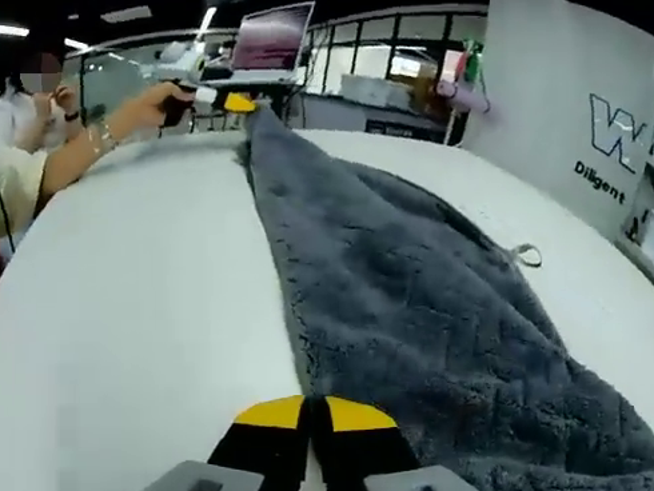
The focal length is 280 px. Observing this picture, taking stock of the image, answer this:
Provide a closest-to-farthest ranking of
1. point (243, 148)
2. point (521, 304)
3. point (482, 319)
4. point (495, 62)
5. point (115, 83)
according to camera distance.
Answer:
point (482, 319) < point (521, 304) < point (243, 148) < point (495, 62) < point (115, 83)

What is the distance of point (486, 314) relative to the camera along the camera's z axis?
0.495 ft

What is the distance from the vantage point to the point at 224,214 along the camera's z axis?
25.8 cm

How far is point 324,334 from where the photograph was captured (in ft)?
0.463

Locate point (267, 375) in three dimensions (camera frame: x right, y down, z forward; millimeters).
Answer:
(-29, 64, 127)

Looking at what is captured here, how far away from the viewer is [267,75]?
625 mm

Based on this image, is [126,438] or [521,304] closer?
[126,438]

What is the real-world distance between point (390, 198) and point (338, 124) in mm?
2241

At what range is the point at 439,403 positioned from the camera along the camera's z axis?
10.8cm

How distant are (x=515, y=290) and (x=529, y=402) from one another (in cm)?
11.2

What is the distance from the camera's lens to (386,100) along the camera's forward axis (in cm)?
212.9

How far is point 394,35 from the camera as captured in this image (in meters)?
3.514

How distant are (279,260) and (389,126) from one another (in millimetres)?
2282

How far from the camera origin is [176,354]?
12.6cm

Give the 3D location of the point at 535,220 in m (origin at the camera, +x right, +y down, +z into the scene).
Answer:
(0.404, -0.057, 0.436)

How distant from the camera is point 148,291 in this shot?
158mm

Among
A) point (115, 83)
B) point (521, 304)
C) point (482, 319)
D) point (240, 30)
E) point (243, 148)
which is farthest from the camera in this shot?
point (115, 83)

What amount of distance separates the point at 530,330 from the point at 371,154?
1.571 feet

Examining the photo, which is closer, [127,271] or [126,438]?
[126,438]

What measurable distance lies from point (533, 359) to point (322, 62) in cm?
641.0

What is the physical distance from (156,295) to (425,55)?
4.414 m

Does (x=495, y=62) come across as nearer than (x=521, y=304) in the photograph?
No

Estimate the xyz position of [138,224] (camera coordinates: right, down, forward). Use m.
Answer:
(-0.176, -0.023, 0.223)
